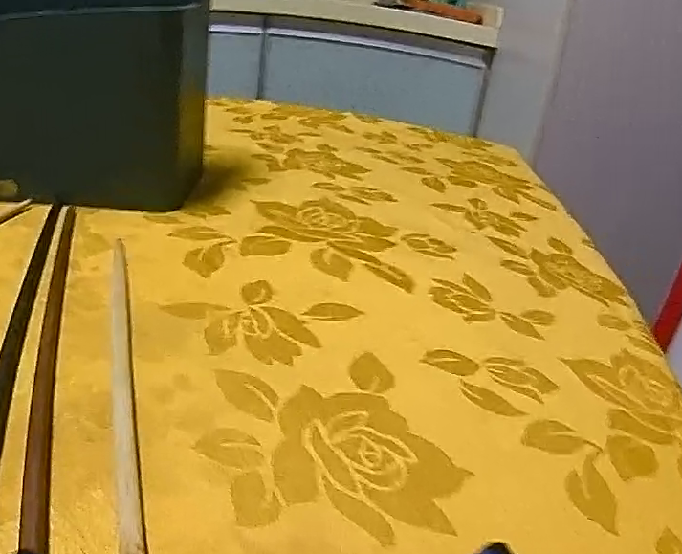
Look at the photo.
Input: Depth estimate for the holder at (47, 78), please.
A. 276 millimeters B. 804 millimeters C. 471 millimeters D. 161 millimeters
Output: A
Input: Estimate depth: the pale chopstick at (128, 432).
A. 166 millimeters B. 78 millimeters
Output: A
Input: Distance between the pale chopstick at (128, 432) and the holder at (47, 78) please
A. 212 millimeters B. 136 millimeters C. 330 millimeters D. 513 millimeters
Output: A
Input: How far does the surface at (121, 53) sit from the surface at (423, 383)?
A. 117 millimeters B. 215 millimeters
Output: B
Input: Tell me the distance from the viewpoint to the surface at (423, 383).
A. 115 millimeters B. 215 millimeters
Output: B
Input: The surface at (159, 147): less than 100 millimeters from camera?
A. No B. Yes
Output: A
